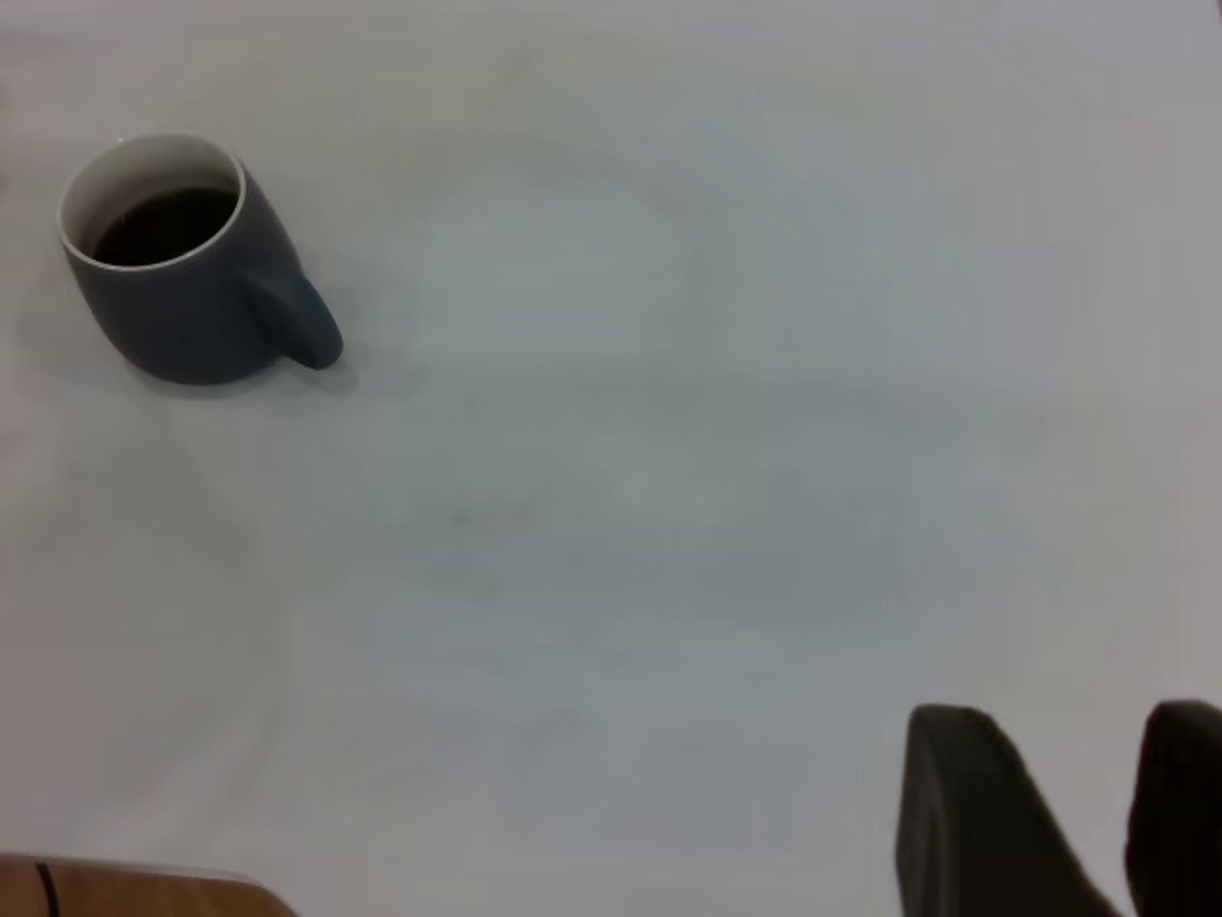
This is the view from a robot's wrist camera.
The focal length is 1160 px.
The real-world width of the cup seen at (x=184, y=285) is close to 4 inches.
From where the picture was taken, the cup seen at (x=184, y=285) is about 20 inches away.
